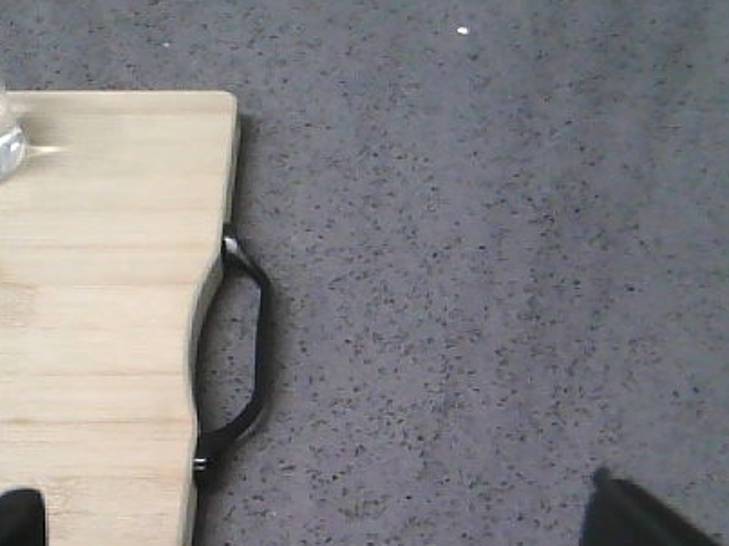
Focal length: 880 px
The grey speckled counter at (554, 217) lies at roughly 0.381 m from the camera.
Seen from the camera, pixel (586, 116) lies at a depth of 0.425 m.
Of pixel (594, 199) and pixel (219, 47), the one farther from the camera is pixel (219, 47).
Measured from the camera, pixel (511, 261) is 0.365 m away.
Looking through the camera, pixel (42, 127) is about 0.390 m away.
